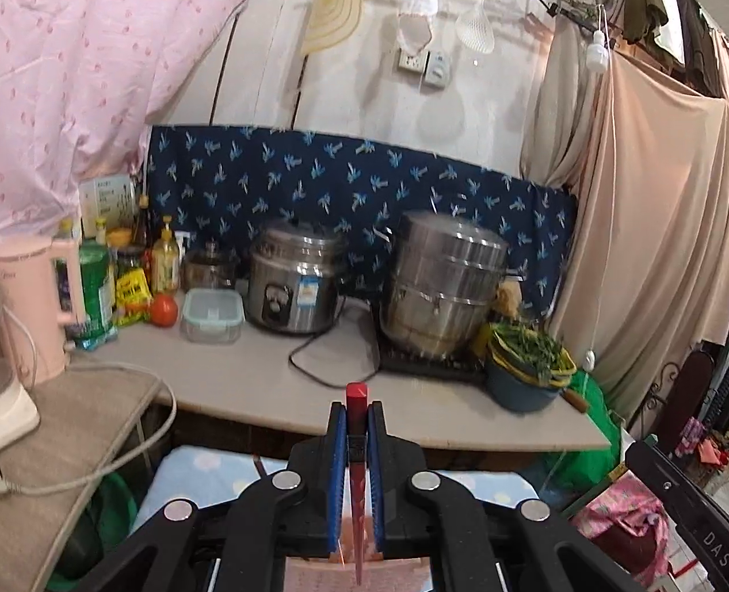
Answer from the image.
(1) Let me know the depth of the spot at pixel (197, 191). No need to be exact.
Solution: The distance from the camera to the spot at pixel (197, 191) is 102 centimetres.
(2) Can you estimate how far the spot at pixel (155, 391) is from the spot at pixel (229, 423)? No need to be exact.
Solution: The distance from the spot at pixel (229, 423) to the spot at pixel (155, 391) is 23 centimetres.
(3) If I'm looking through this camera, how far away is the spot at pixel (423, 410)? No need to be exact.
Solution: The distance from the camera to the spot at pixel (423, 410) is 72 centimetres.
(4) Camera-to-spot at pixel (618, 303) range? No need to be exact.
Solution: Seen from the camera, the spot at pixel (618, 303) lies at a depth of 103 centimetres.
(5) Now find how far the spot at pixel (423, 410) is from the spot at pixel (618, 303). No need to be exact.
Solution: From the spot at pixel (618, 303) to the spot at pixel (423, 410) it is 88 centimetres.
(6) Please compare the spot at pixel (229, 423) and the spot at pixel (408, 207) and say which is nearer to the camera.
Solution: Looking at the spot at pixel (229, 423) and the spot at pixel (408, 207), the camera sits closer to the spot at pixel (229, 423).
